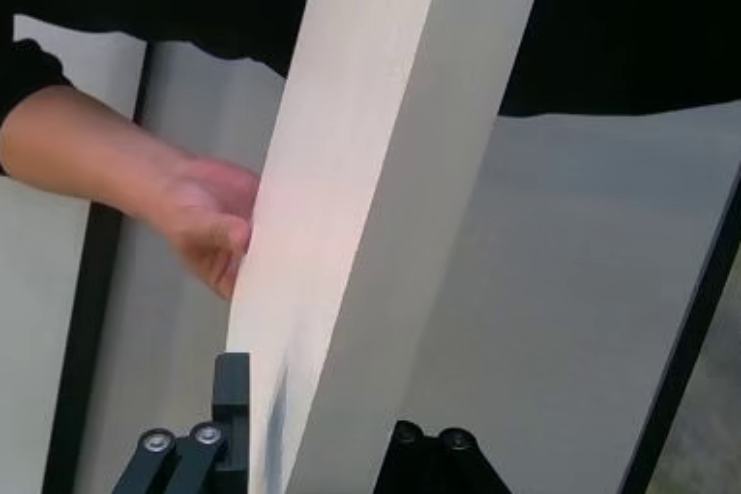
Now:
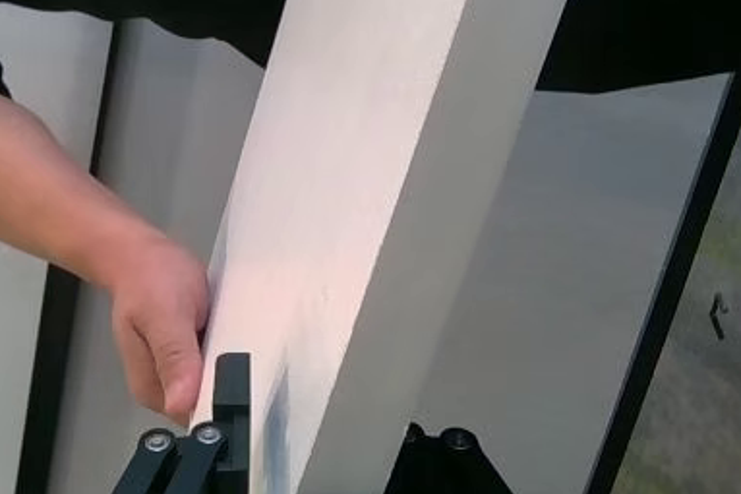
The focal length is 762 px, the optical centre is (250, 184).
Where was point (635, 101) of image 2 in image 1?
[670, 115]
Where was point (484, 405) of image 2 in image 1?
[511, 418]
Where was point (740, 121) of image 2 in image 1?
out of view
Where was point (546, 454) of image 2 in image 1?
[573, 469]
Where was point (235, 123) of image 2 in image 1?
[266, 129]
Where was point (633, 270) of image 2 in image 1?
[665, 285]
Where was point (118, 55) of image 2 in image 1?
[153, 60]
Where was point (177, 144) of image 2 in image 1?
[208, 149]
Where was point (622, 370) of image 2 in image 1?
[651, 387]
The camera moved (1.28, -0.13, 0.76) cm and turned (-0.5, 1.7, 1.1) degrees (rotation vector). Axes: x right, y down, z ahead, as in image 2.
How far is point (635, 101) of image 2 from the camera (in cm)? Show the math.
In image 1: (670, 115)
Lens distortion: small
With the camera's turn undone = (670, 115) rotated by (0.5, -1.7, -1.1) degrees = (640, 102)
Disparity in x = 640 − 635 = 5 px, too small to triangulate
Depth by eye ≈ 123.1 cm
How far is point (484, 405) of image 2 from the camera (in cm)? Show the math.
In image 1: (511, 418)
Lens distortion: small
With the camera's turn undone = (511, 418) rotated by (0.5, -1.7, -1.1) degrees = (490, 404)
Disparity in x = 490 − 484 = 6 px, too small to triangulate
Depth by eye ≈ 135.6 cm
